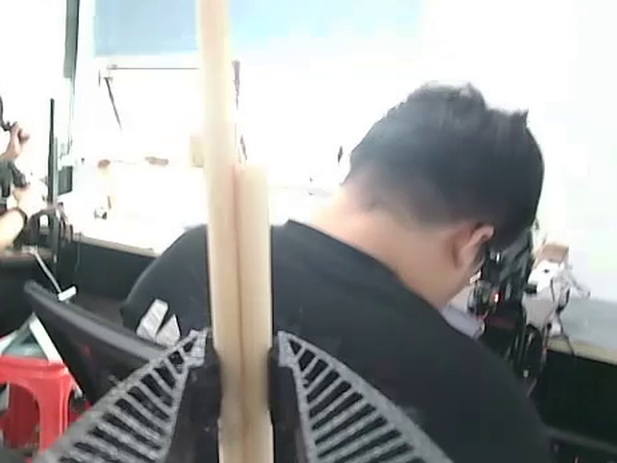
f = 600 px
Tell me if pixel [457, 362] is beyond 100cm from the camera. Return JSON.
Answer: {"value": false}
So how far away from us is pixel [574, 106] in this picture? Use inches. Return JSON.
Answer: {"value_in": 66.3}
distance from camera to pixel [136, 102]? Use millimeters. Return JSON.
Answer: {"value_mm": 2031}
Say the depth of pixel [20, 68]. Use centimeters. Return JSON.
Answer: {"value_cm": 215.1}
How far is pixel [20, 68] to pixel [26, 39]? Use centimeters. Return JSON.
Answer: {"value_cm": 10.8}
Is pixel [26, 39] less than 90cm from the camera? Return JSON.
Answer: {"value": false}
